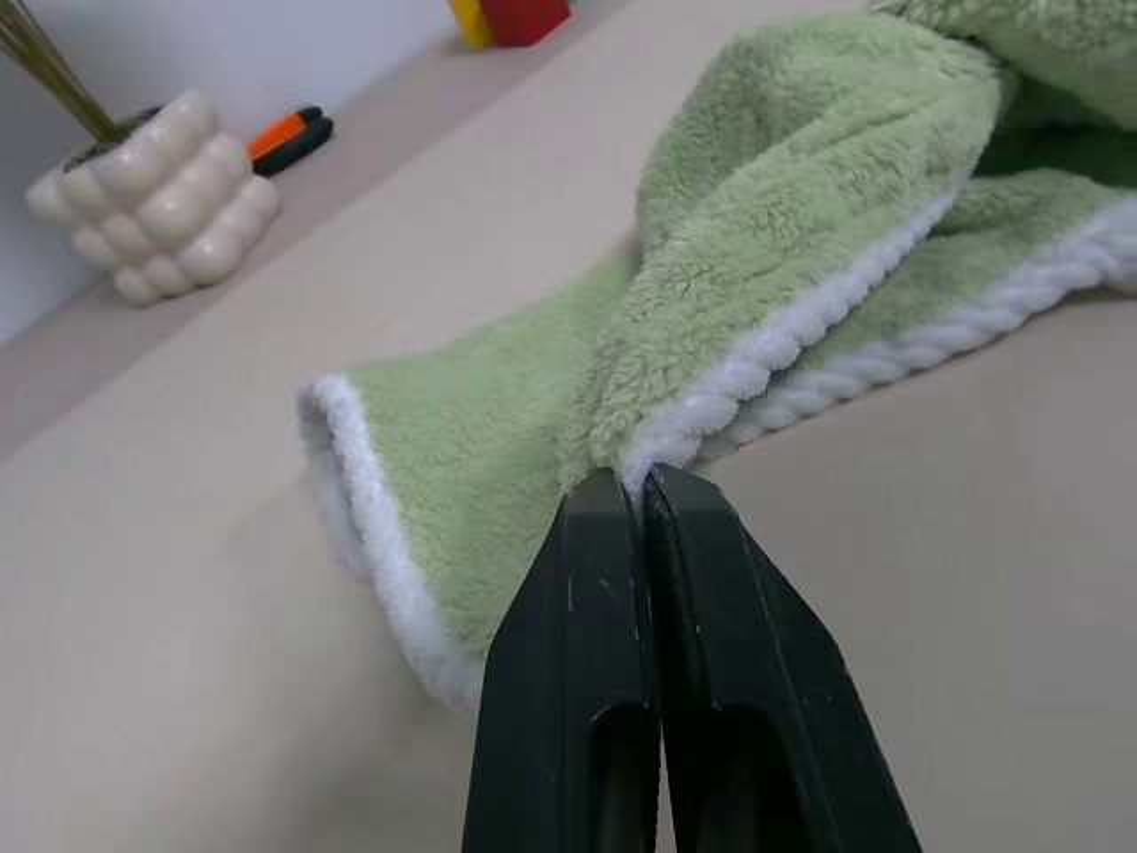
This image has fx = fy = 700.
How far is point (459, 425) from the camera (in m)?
0.163
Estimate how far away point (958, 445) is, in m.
0.123
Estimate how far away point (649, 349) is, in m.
0.109
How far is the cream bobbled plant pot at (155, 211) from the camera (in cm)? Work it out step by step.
True span ≈ 10.7 cm
Edges: (86, 262), (244, 147)
Span in the image = √((244 − 86)² + (262 − 147)²) = 195 px
Depth = focal length × true span / span in the image = 700 × 10.7 / 195 = 38.4 cm
